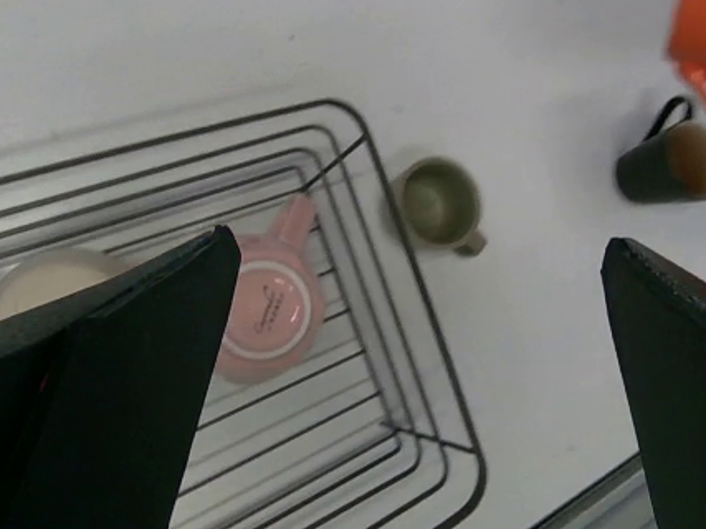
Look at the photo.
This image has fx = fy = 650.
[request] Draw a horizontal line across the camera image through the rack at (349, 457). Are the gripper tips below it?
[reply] no
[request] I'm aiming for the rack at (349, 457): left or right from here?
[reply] left
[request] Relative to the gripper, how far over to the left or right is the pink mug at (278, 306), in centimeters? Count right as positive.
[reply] -7.6
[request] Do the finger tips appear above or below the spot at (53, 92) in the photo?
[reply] below
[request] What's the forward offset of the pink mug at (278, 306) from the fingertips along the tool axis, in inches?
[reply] 2.7
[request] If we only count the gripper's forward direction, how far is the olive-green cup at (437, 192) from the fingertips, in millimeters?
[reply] 224
